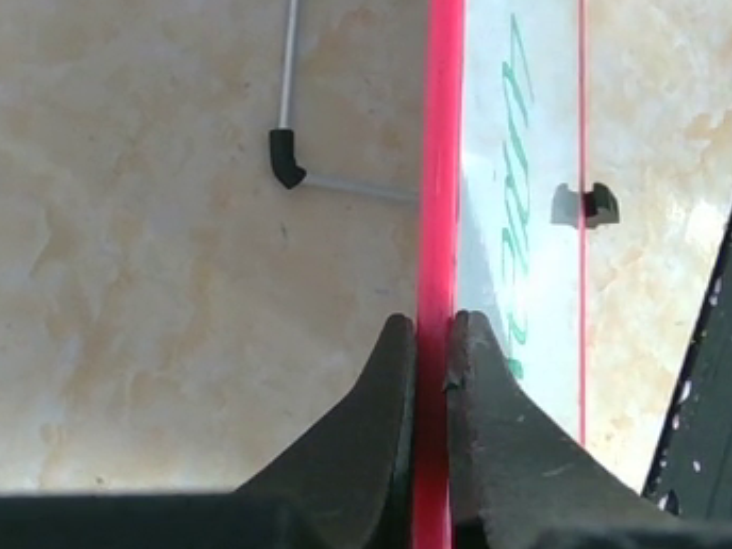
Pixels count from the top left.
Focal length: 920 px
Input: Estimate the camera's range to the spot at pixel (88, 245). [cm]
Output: 35.8
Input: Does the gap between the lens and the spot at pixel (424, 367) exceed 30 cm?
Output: No.
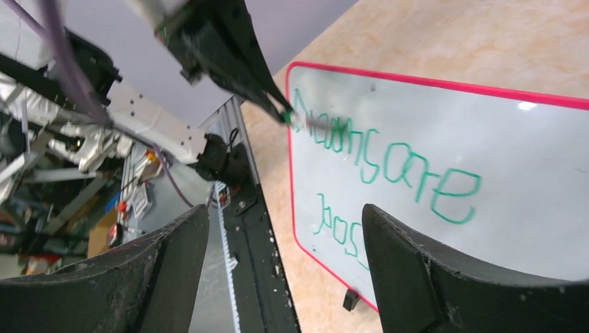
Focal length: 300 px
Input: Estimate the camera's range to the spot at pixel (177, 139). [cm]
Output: 56.2
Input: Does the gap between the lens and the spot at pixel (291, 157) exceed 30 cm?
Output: Yes.
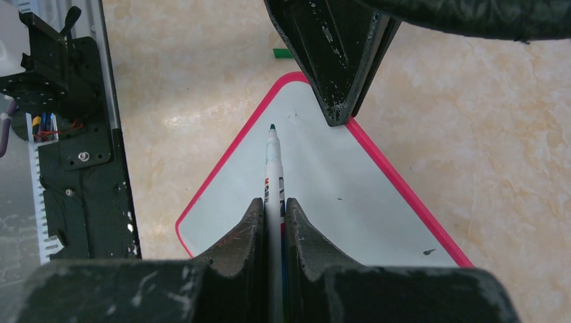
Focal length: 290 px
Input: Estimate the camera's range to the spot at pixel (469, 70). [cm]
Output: 44.3
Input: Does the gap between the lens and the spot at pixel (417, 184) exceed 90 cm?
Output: No.
